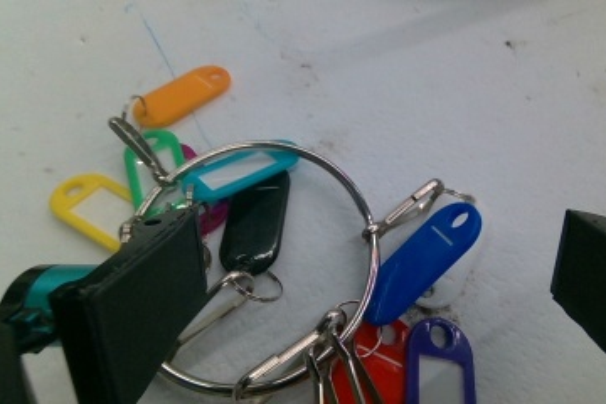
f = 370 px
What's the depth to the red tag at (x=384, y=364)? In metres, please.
0.107
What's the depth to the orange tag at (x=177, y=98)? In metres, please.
0.164
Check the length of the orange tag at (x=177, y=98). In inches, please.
1.9
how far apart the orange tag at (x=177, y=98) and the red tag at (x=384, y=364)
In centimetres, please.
14.0
